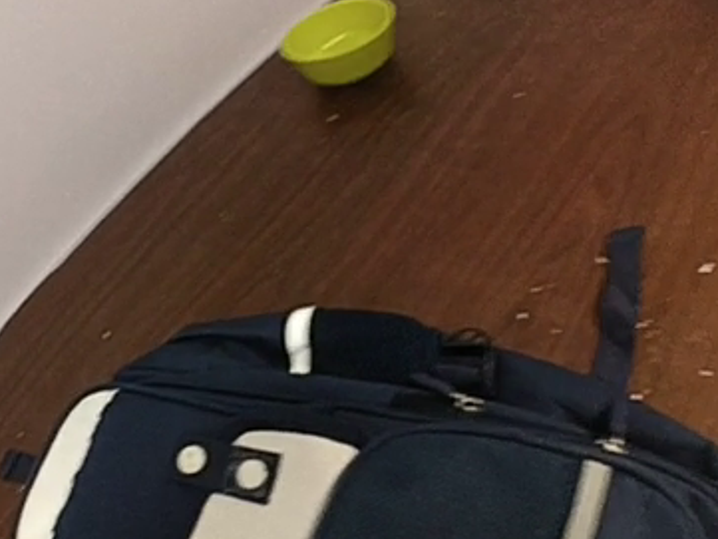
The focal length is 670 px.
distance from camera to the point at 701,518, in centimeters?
21.8cm

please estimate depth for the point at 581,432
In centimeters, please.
28.4cm

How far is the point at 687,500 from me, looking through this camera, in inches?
8.7in

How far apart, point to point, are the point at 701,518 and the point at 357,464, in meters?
0.145m

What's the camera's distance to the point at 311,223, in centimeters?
52.9cm

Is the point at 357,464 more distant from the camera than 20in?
no

